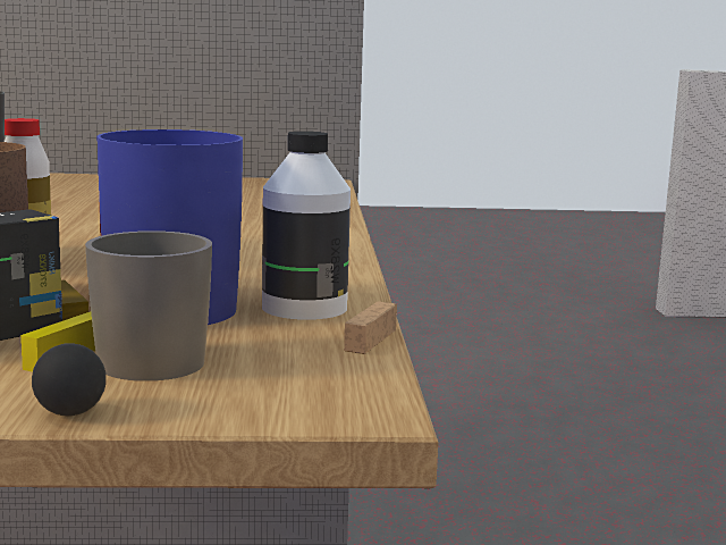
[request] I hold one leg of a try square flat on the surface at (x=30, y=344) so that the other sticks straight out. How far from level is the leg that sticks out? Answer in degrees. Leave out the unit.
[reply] 1
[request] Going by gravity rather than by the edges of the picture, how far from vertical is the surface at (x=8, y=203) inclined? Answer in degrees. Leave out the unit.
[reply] 0
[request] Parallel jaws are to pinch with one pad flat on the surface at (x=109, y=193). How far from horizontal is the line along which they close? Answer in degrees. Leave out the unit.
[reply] 1
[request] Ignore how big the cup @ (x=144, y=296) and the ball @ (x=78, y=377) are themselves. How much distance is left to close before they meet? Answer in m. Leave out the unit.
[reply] 0.039
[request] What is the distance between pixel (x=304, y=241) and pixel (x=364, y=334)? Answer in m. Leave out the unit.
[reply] 0.102
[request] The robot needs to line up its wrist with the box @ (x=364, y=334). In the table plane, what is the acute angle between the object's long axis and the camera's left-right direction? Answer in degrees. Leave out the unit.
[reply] 68
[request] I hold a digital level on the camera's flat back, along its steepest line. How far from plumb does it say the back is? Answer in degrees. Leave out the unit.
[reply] 14
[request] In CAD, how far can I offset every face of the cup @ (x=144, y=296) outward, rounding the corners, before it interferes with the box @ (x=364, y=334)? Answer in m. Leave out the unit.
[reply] 0.093
